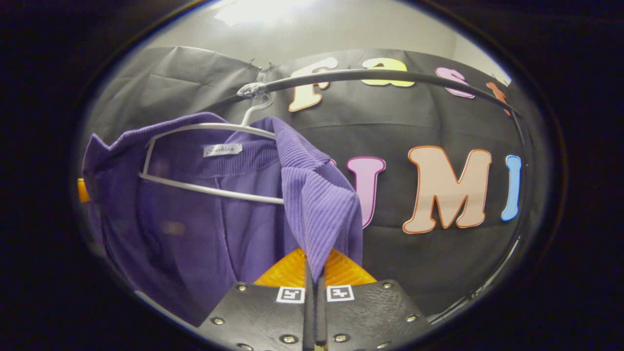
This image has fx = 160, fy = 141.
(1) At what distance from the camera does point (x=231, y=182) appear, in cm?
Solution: 17.8
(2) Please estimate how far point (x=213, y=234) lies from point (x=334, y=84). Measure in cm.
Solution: 71.0
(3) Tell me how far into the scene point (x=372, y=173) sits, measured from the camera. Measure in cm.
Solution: 45.5
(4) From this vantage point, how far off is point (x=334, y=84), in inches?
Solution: 21.9
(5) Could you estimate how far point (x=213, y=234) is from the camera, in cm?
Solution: 15.6
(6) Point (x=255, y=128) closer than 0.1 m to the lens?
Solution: no
